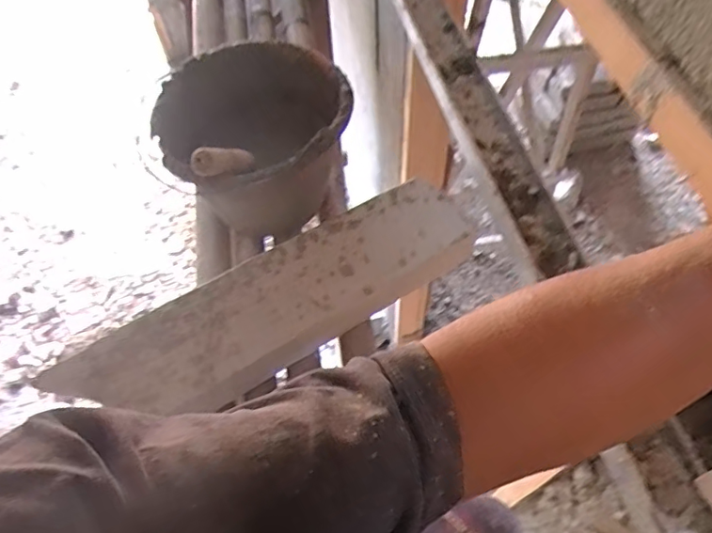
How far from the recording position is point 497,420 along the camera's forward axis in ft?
0.83

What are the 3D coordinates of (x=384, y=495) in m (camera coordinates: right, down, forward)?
(0.012, 0.094, 0.226)

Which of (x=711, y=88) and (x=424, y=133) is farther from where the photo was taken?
(x=424, y=133)

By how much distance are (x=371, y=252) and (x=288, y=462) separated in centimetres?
58.6

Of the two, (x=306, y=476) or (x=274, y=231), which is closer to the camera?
(x=306, y=476)

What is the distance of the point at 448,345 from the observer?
26.0 cm

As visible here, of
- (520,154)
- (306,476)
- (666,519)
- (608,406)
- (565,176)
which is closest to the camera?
(306,476)

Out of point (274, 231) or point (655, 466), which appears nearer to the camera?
point (655, 466)

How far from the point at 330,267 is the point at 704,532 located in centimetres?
50.2

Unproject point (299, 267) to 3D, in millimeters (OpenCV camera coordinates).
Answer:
(-79, 1, 764)

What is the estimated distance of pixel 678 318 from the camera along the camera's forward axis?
22.2cm

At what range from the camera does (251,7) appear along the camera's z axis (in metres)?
1.25

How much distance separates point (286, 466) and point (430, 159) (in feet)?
4.34

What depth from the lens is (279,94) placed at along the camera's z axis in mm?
908

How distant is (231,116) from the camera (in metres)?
0.92

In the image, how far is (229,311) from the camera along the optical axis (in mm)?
724

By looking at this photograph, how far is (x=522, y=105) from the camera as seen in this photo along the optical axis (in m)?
2.73

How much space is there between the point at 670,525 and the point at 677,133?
0.33 metres

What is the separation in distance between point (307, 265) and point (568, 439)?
547mm

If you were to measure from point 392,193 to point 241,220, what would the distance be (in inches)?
9.90

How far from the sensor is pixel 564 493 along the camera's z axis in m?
0.86

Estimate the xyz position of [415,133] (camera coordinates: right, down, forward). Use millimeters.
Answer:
(151, -339, 1399)

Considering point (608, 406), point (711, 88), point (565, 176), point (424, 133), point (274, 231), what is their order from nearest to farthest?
point (608, 406) < point (711, 88) < point (274, 231) < point (424, 133) < point (565, 176)
